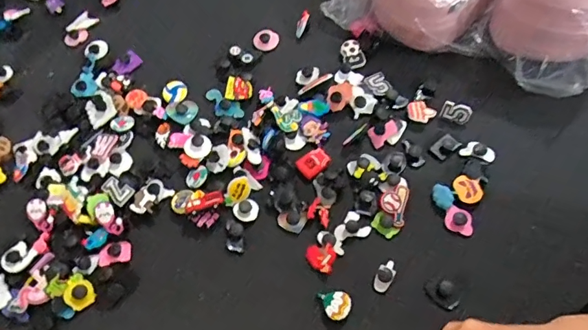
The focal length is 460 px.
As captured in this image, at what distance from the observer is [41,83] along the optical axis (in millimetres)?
482

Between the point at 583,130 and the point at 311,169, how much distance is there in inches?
9.96

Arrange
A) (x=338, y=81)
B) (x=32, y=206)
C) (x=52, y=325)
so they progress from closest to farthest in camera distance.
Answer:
(x=52, y=325) → (x=32, y=206) → (x=338, y=81)

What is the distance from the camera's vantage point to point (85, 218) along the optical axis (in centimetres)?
39.3

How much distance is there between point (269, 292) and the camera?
1.219 ft

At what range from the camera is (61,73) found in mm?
487

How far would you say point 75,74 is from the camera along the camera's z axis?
48.4 centimetres

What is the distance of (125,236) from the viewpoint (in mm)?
392

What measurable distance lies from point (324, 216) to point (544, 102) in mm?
228

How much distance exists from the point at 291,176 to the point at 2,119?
0.300 metres

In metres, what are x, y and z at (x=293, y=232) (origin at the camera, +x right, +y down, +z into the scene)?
(-0.001, 0.058, 0.389)

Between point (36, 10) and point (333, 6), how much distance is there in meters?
0.335

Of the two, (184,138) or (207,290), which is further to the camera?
(184,138)

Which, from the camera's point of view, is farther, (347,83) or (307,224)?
(347,83)

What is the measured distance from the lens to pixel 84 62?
0.488m

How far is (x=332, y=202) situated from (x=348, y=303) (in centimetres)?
8.6

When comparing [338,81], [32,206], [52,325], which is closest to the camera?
[52,325]

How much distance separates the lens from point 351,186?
40.4 centimetres

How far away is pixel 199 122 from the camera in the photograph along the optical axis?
1.441 ft

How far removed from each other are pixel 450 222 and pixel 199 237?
21.2 cm

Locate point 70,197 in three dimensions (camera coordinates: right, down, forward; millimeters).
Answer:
(-196, 29, 400)

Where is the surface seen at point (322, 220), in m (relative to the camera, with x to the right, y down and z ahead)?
(0.024, 0.048, 0.387)
